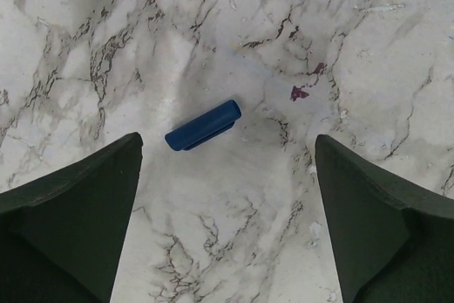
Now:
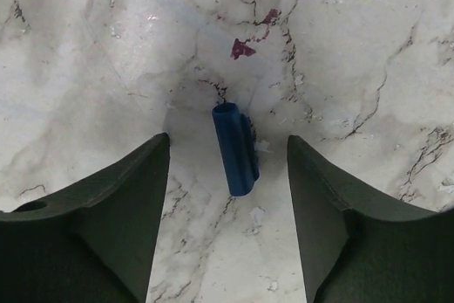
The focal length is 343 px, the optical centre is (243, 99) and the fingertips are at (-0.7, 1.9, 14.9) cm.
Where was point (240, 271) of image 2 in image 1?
[303, 282]
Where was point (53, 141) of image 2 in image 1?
[154, 171]
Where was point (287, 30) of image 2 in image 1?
[332, 77]
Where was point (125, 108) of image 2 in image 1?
[209, 143]
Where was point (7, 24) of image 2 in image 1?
[129, 84]
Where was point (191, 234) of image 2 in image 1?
[260, 247]
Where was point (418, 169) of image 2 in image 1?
[450, 184]
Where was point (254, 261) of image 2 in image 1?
[314, 272]
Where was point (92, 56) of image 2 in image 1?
[187, 104]
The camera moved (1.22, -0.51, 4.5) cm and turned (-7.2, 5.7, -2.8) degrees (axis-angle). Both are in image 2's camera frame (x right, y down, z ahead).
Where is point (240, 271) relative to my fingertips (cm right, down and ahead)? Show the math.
Match in image 1: (303, 282)
Lens distortion: small
Without the rotation = (303, 282) rotated by (7.2, -5.7, 2.8) degrees = (259, 230)
Parallax in y = 230 - 271 = -41 px
Pixels from centre = 230 - 99 = 131 px
Depth = (focal length · move down - pixels from centre · move ahead) / parallax = (343 · (-0.51) - 131 · 4.5) / (-41) = (-174.93 - 589.5) / (-41) = -764.43 / (-41) = 18.6 cm
Right of the camera = (x - centre x) · depth / focal length = (240 - 243) · 18.6 / 343 = -0.2 cm
Down from the camera = (y - centre y) · depth / focal length = (271 - 99) · 18.6 / 343 = 9.3 cm
Offset = (right, down, depth) - fingertips = (-0.2, 9.3, 18.6) - (-0.7, 1.9, 14.9) = (0.5, 7.4, 3.7) cm
Would closing now pinch that exact spot? no
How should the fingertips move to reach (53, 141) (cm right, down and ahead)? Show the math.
Match in image 1: (154, 171)
Lens distortion: small
Without the rotation = (154, 171) rotated by (7.2, -5.7, 2.8) degrees = (116, 123)
Parallax in x = 116 - 53 = 63 px
Pixels from centre = 116 - 243 = -127 px
Depth = (focal length · move right - pixels from centre · move ahead) / parallax = (343 · 1.22 - (-127) · 4.5) / 63 = (418.46 - (-571.5)) / 63 = 989.96 / 63 = 15.7 cm
Right of the camera = (x - centre x) · depth / focal length = (53 - 243) · 15.7 / 343 = -8.7 cm
Down from the camera = (y - centre y) · depth / focal length = (141 - 99) · 15.7 / 343 = 1.9 cm
Offset = (right, down, depth) - fingertips = (-8.7, 1.9, 15.7) - (-0.7, 1.9, 14.9) = (-8.0, 0.0, 0.8) cm
Would closing now pinch that exact spot? no
